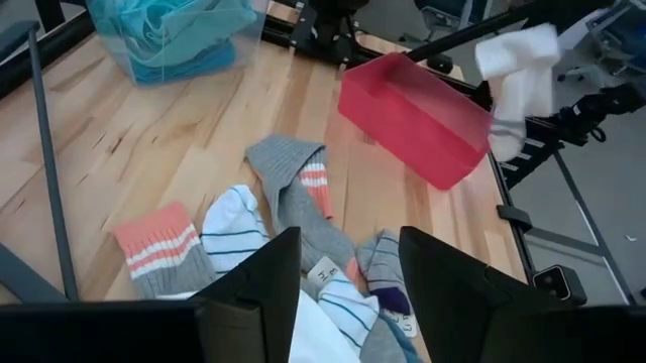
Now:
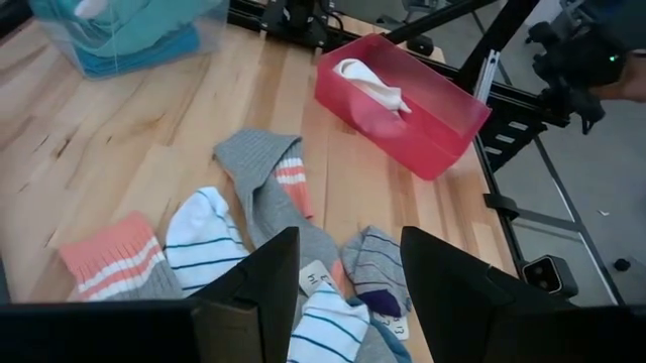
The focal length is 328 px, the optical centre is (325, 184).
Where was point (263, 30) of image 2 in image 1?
[293, 47]
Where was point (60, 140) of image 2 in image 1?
[113, 139]
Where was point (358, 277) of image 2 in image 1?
[372, 275]
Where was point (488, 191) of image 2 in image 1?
[501, 203]
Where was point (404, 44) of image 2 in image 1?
[424, 62]
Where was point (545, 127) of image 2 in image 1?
[562, 145]
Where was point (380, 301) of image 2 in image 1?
[390, 298]
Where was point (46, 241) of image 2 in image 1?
[102, 224]
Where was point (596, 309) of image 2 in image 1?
on the gripper
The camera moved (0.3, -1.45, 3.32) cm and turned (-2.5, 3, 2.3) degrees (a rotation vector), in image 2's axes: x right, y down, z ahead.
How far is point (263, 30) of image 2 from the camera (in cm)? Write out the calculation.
Match in image 1: (293, 47)
Lens distortion: small
With the camera's turn undone = (293, 47) rotated by (2.5, -3, -2.3) degrees = (269, 31)
Disparity in x = 269 − 263 = 6 px, too small to triangulate
Depth ≈ 59.4 cm
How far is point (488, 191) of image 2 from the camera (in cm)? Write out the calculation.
Match in image 1: (501, 203)
Lens distortion: small
With the camera's turn undone = (501, 203) rotated by (2.5, -3, -2.3) degrees = (480, 182)
Disparity in y = 182 − 191 = -9 px, too small to triangulate
Depth ≈ 52.3 cm
